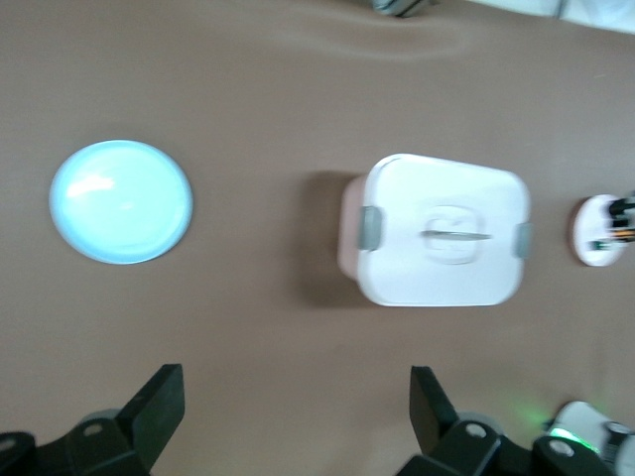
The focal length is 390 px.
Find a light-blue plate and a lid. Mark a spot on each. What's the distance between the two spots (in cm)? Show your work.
Light-blue plate: at (120, 200), depth: about 58.5 cm
Lid: at (444, 237), depth: about 62.7 cm
Difference in the image plane: about 51.0 cm
Depth difference = 62.7 - 58.5 = 4.2 cm
Distance = sqrt(difference in the image plane^2 + depth difference^2) = sqrt(51.0^2 + 4.2^2) = 51.2 cm
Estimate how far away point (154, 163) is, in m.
0.594
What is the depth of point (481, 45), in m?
0.813
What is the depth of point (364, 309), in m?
0.760
